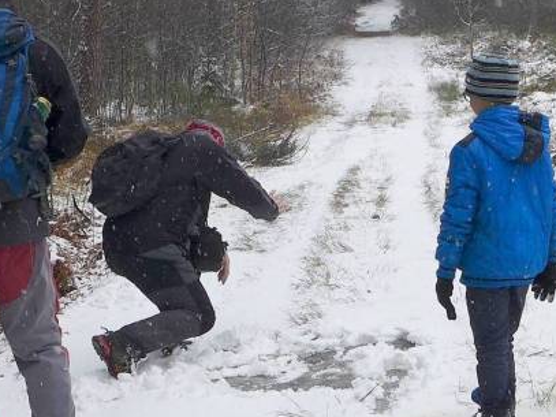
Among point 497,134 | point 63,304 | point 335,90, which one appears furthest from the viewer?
point 335,90

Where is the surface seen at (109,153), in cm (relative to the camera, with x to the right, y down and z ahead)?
(-106, -34, 561)

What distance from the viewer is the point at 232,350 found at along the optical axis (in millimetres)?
5759

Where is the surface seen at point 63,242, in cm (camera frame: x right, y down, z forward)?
(-213, 35, 874)

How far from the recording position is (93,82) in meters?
15.5

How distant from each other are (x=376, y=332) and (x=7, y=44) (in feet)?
11.1

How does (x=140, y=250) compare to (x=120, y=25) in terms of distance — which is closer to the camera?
(x=140, y=250)

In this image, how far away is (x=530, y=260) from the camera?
3.98 meters

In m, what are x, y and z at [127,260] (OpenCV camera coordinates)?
(-0.95, 0.33, 5.56)

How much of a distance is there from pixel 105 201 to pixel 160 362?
3.51ft

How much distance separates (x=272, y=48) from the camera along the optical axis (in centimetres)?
2486

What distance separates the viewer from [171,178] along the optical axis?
217 inches

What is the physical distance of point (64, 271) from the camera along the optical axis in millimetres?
7594

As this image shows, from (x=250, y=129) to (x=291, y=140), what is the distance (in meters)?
1.79

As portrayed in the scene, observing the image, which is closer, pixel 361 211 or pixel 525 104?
pixel 361 211

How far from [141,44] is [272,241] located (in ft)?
38.2

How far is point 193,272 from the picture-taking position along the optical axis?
18.3 ft

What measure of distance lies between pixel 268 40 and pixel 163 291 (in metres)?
19.7

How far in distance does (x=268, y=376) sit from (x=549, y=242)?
196cm

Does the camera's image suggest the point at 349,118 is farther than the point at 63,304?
Yes

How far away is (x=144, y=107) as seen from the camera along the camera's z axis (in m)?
20.1

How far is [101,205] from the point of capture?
550cm

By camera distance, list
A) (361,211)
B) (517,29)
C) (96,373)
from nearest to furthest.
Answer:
(96,373) < (361,211) < (517,29)
